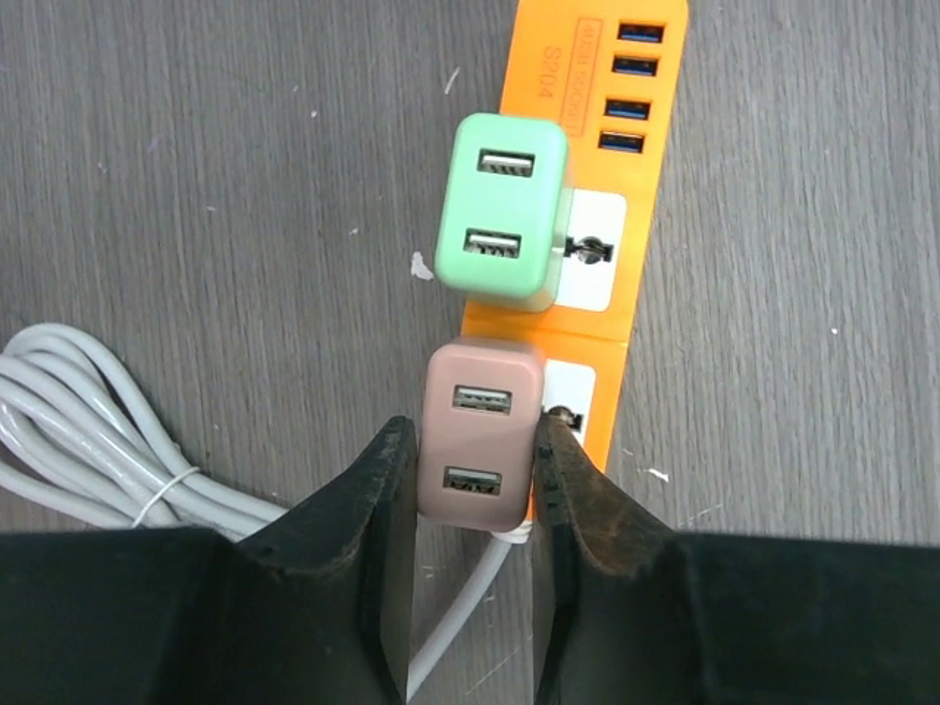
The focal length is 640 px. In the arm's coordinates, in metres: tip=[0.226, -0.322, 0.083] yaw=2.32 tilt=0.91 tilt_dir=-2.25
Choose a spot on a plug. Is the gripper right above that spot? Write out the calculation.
Plug: pixel (486, 373)
Where the gripper would land: (469, 432)
Gap right in the image ≈ 0.006 m
Gap up in the image ≈ 0.014 m
Image right, in the arm's axes = (cos(yaw), sin(yaw)) = (cos(2.32), sin(2.32)) = (-0.681, 0.732)
Image up, in the arm's axes = (-sin(yaw), cos(yaw)) = (-0.732, -0.681)
Move = gap right × image right + gap up × image up = 0.006 × (-0.681, 0.732) + 0.014 × (-0.732, -0.681) = (-0.014, -0.005) m
New position = tip + move = (0.226, -0.322) + (-0.014, -0.005) = (0.212, -0.327) m
Length of the move = √((-0.014)² + (-0.005)²) = 0.015 m
Lined up (within 0.02 m)? 0.015 < 0.02, so yes
